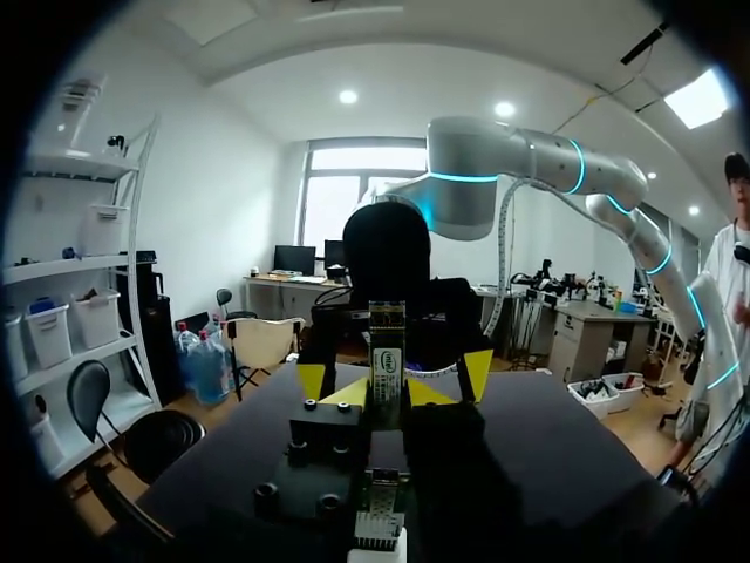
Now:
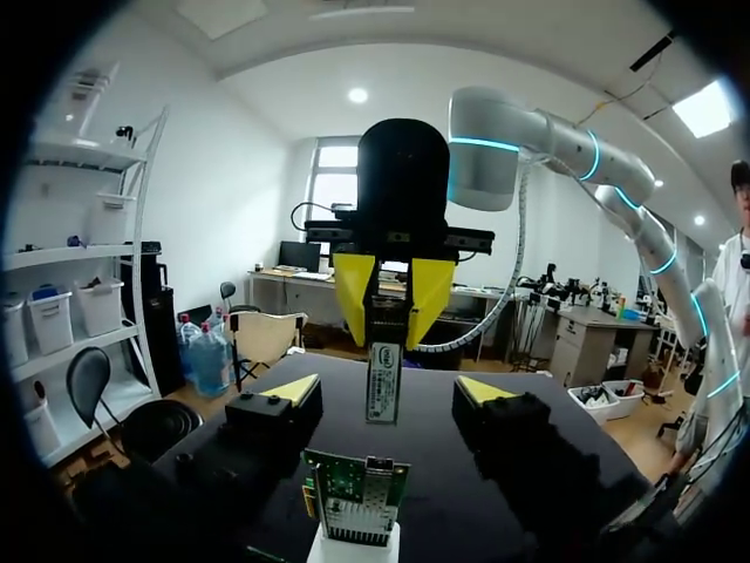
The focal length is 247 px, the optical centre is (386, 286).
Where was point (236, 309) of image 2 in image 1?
[233, 315]
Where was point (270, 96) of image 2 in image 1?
[260, 101]
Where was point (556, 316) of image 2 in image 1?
[553, 311]
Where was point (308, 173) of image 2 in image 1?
[301, 176]
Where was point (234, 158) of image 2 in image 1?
[227, 164]
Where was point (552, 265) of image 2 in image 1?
[547, 261]
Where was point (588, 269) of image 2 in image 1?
[584, 262]
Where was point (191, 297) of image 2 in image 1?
[188, 305]
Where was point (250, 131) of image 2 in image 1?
[241, 137]
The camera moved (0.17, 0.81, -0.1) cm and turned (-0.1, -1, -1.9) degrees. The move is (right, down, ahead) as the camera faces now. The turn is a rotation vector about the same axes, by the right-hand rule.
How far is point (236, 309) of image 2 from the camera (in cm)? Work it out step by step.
In image 1: (233, 315)
Lens distortion: too large to triangulate
Depth by eye ~ 202.1 cm
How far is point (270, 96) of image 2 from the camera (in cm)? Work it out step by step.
In image 1: (260, 101)
Lens distortion: too large to triangulate
Depth by eye ~ 176.3 cm
